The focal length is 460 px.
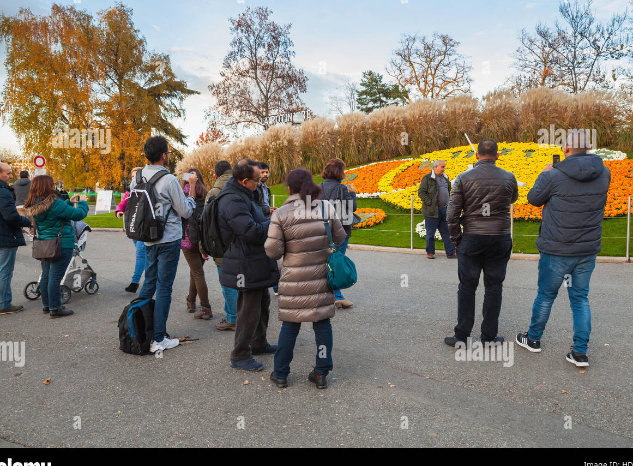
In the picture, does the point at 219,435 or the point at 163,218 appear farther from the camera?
the point at 163,218

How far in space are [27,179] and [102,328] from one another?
24.3 feet

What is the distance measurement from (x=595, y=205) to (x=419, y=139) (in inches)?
628

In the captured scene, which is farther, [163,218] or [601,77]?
[601,77]

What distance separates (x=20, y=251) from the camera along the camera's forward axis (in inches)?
523

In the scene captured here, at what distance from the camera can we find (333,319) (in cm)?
620

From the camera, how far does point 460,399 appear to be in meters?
3.81

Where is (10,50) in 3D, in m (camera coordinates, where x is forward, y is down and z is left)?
(31.37, -12.41, 20.80)

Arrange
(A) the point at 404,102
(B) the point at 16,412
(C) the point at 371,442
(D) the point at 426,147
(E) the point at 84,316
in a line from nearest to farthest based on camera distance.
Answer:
(C) the point at 371,442
(B) the point at 16,412
(E) the point at 84,316
(D) the point at 426,147
(A) the point at 404,102

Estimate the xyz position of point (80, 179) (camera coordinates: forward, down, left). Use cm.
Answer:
(3348, -391, 1716)

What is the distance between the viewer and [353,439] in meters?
3.23

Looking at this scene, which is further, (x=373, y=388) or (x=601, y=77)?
(x=601, y=77)

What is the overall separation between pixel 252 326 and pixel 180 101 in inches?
1659

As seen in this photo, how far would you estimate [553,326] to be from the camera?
220 inches

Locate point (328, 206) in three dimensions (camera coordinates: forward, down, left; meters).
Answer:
(4.15, -0.24, -0.11)

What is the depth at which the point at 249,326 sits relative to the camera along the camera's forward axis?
180 inches

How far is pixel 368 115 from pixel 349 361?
1816cm

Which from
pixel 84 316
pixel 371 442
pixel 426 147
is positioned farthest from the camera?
pixel 426 147

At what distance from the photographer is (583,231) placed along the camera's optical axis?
441 cm

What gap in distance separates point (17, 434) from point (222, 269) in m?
2.04

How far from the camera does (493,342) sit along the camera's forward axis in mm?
4975

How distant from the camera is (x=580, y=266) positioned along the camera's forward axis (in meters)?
4.47
